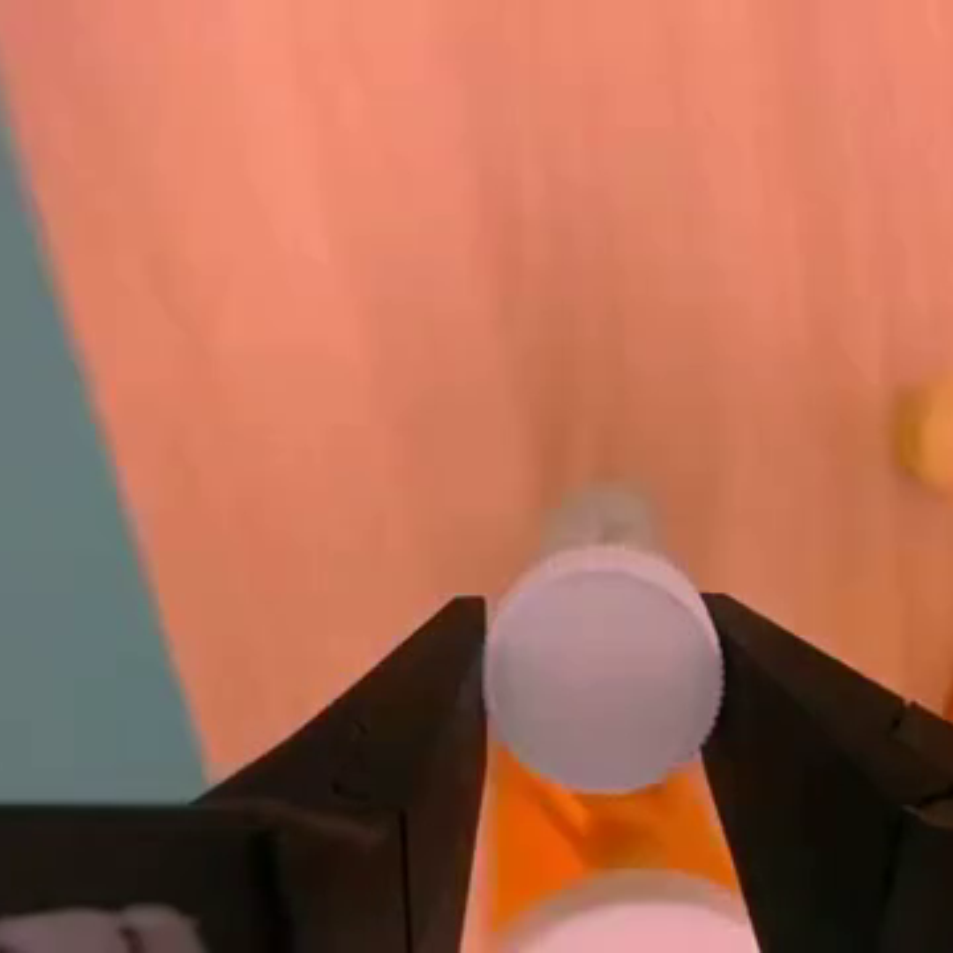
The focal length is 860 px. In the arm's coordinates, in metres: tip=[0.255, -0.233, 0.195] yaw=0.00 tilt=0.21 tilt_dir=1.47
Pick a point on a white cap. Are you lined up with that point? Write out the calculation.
White cap: at (599, 634)
Where the gripper would land: (584, 626)
Error right in the image ~ -0.001 m
Error up in the image ~ 0.007 m
Image right, in the arm's axes = (cos(yaw), sin(yaw)) = (cos(0.00), sin(0.00)) = (1.000, 0.000)
Image up, in the arm's axes = (-sin(yaw), cos(yaw)) = (0.000, 1.000)
Move = error right * image right + error up * image up = -0.001 * (1.000, 0.000) + 0.007 * (0.000, 1.000) = (-0.001, 0.007) m
Target = tip + move = (0.255, -0.233) + (-0.001, 0.007) = (0.254, -0.226) m
Length of the move = sqrt((-0.001)**2 + 0.007**2) = 0.007 m
Lined up (within 0.02 m)? 0.007 < 0.02, so yes
